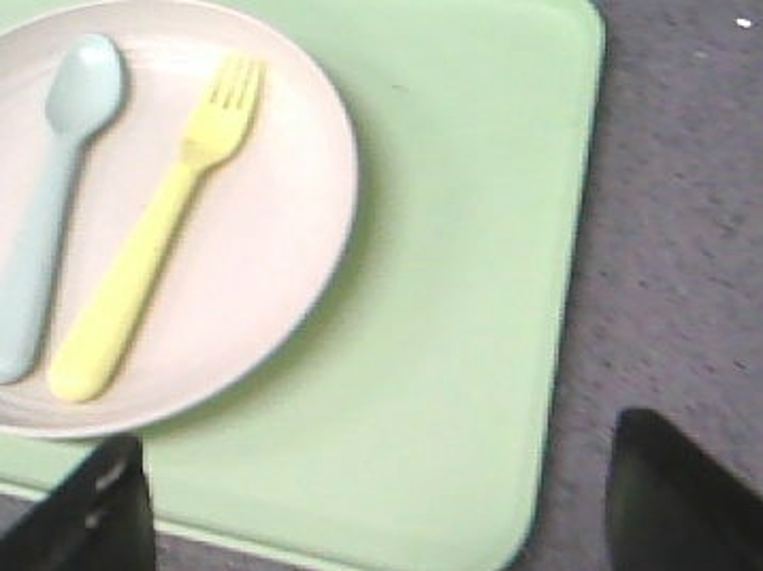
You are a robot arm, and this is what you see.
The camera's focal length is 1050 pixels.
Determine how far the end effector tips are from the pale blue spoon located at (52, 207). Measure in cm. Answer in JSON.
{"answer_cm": 34.1}
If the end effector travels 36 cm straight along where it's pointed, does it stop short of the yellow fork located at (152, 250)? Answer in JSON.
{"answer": false}
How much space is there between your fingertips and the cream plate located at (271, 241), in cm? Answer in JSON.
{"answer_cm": 30.5}
